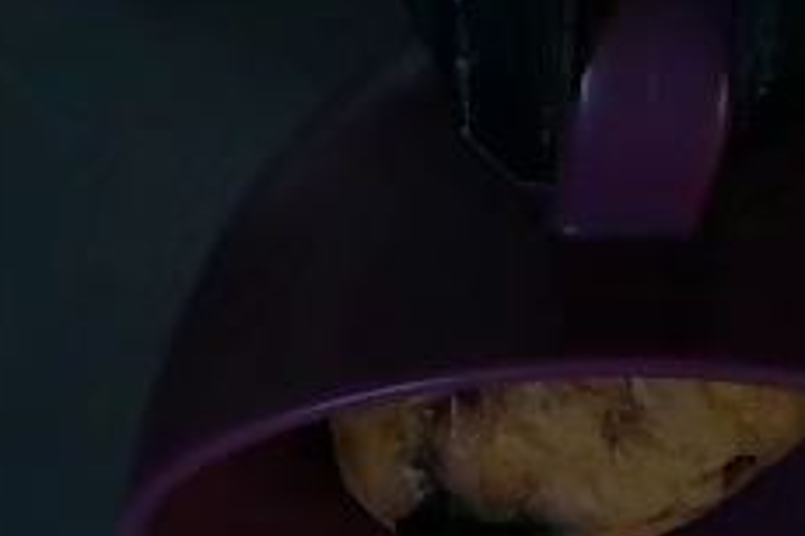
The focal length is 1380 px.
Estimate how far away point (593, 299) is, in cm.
9.9
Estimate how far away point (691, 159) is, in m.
0.09
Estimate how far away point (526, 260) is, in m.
0.10
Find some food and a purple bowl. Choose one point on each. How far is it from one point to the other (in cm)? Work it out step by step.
Food: at (502, 481), depth ~ 17.7 cm
Purple bowl: at (379, 271), depth ~ 9.6 cm
Offset in the image plane ~ 2.5 cm
Depth offset = 17.7 - 9.6 = 8.1 cm
Distance = sqrt(offset in the image plane**2 + depth offset**2) = sqrt(2.5**2 + 8.1**2) = 8.5 cm
